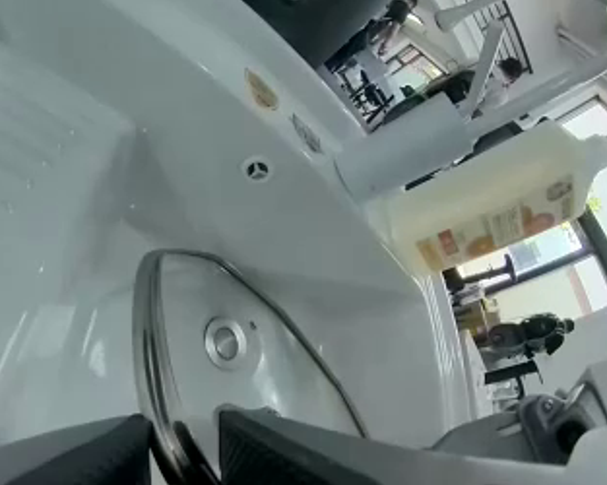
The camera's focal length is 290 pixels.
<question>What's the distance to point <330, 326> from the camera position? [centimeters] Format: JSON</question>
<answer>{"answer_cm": 40.3}</answer>
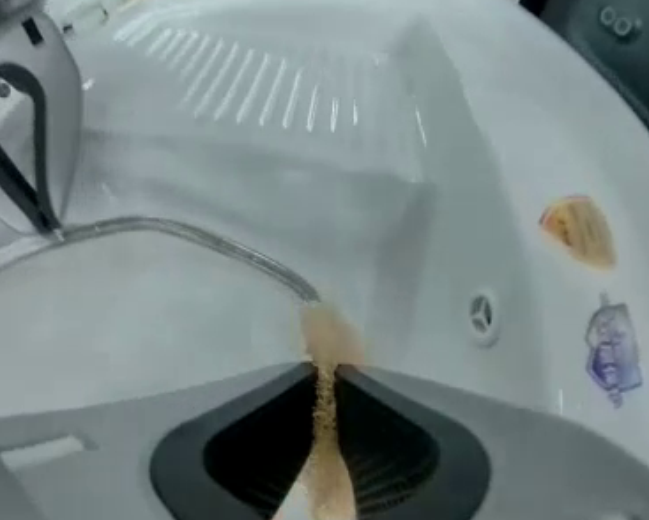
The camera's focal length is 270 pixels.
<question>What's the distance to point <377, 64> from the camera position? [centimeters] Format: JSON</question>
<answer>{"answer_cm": 22.8}</answer>
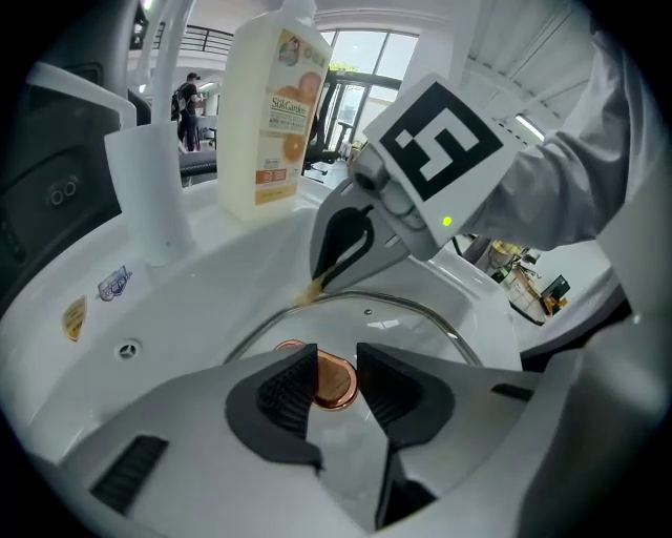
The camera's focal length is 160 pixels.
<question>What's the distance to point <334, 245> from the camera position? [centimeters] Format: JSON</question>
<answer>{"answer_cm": 16.8}</answer>
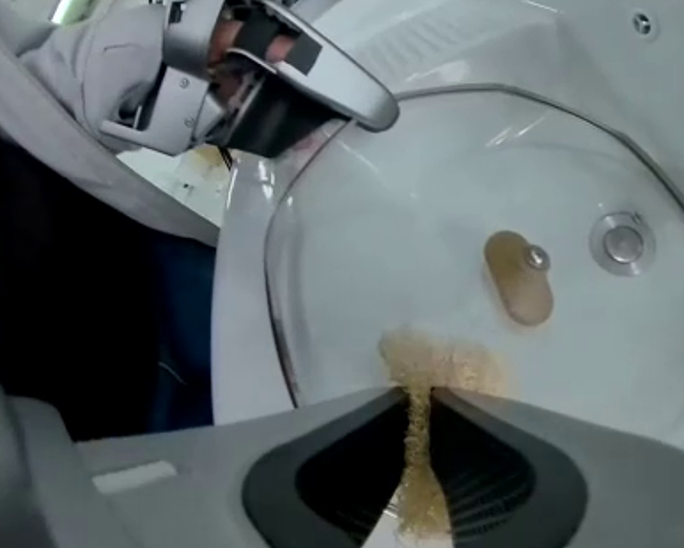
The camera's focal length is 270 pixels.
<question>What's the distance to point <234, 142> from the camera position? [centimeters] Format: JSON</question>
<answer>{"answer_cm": 19.4}</answer>
